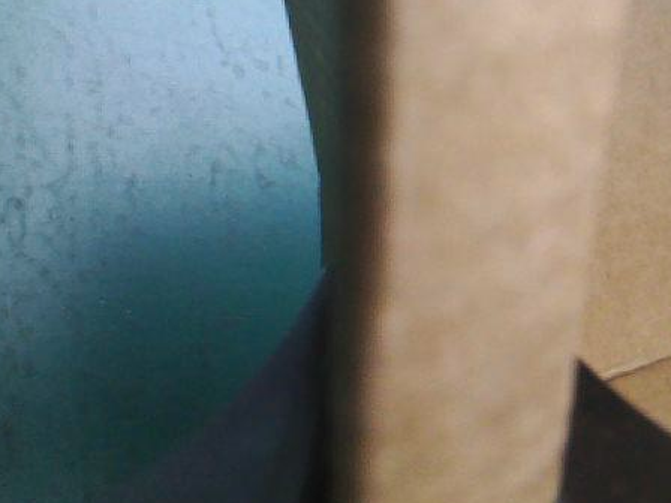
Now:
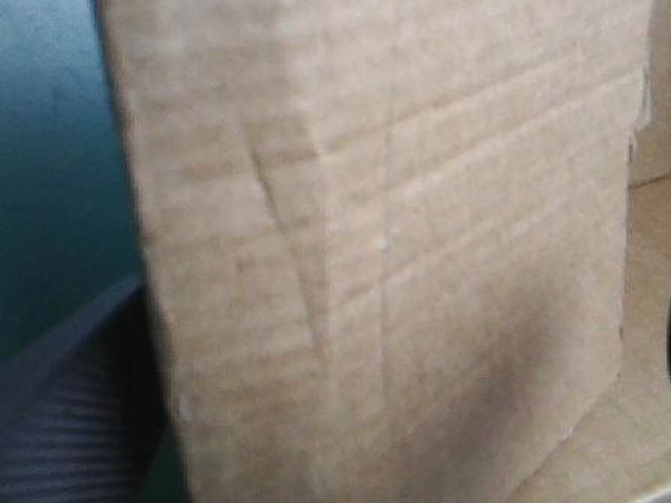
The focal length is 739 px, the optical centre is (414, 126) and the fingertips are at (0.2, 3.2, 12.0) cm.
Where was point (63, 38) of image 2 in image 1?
[221, 116]
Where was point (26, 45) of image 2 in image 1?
[189, 124]
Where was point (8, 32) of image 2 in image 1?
[174, 112]
